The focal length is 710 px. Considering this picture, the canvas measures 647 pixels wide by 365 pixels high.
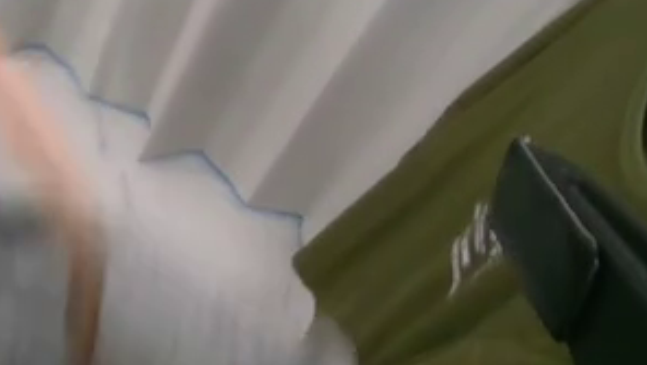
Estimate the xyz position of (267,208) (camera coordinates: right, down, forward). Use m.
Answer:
(-0.121, 0.054, 1.494)

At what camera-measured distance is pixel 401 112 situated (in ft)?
4.173

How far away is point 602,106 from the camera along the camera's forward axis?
48.0cm

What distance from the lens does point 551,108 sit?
52.2cm

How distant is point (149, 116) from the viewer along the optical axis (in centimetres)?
142.5

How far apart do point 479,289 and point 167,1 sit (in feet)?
3.123

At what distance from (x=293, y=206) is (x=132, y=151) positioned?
355 mm

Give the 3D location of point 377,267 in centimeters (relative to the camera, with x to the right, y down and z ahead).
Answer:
(4.4, 7.5, 64.7)

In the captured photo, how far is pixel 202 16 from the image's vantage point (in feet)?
4.063

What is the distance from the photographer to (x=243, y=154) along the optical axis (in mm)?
1435

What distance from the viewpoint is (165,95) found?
1.361 metres

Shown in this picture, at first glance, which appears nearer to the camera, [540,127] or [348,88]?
[540,127]

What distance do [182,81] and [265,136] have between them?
0.194 metres

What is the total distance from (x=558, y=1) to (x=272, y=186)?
0.627 meters

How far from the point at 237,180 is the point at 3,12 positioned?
595 mm

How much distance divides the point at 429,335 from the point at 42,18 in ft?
3.805

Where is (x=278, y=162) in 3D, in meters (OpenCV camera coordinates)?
(-0.091, -0.039, 1.384)

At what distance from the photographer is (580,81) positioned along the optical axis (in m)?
0.506

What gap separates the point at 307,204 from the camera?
1489 millimetres
